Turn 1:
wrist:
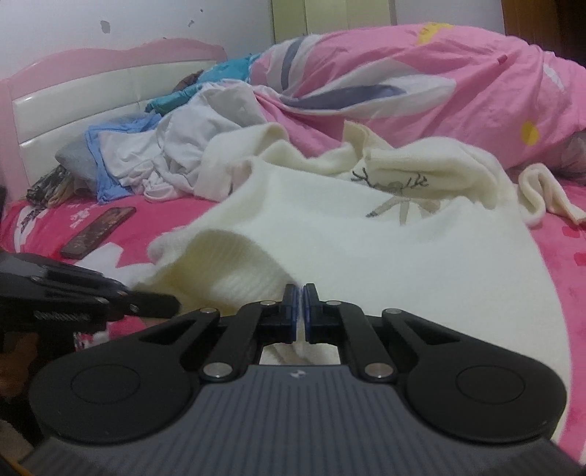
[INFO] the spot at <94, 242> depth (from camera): 35 centimetres
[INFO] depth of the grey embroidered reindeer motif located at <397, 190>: 35 centimetres
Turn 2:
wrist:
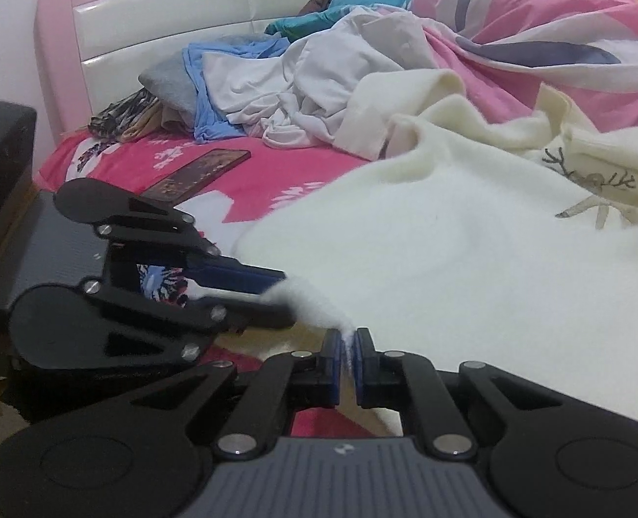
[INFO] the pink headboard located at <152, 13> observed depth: 95 centimetres
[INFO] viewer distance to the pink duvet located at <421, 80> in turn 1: 39 centimetres
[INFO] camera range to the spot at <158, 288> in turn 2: 30 centimetres
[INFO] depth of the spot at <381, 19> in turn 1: 159 centimetres
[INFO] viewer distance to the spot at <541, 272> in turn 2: 23 centimetres
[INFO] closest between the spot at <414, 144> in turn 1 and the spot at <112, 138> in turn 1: the spot at <414, 144> in turn 1
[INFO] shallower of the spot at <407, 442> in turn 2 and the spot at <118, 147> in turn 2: the spot at <407, 442> in turn 2
